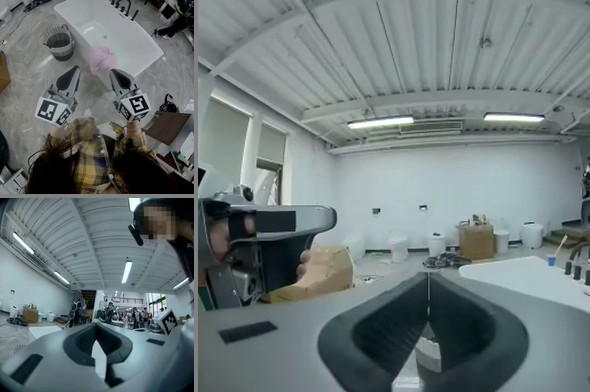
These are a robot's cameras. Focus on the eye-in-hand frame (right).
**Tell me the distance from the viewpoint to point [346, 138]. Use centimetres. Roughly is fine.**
431

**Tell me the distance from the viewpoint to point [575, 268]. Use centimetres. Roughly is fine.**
65

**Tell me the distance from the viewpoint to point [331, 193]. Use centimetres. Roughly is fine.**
424

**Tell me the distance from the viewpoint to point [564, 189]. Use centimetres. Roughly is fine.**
307

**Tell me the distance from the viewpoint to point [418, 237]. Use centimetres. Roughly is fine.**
394

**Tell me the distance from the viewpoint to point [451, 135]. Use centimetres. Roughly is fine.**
344

